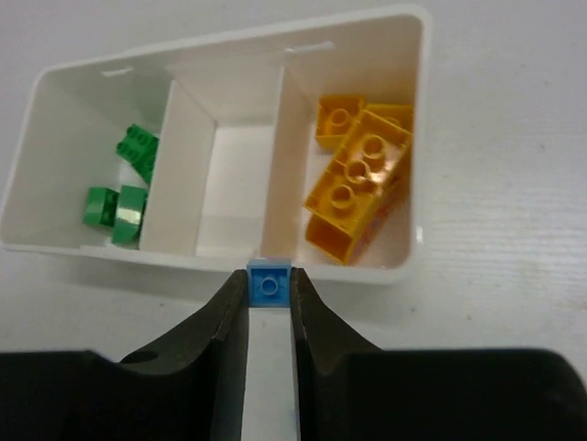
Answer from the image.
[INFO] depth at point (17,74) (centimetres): 47
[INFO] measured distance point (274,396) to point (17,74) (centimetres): 48
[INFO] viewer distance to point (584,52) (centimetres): 26
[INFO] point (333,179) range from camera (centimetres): 23
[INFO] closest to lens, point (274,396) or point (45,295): point (274,396)
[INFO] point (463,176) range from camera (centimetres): 27
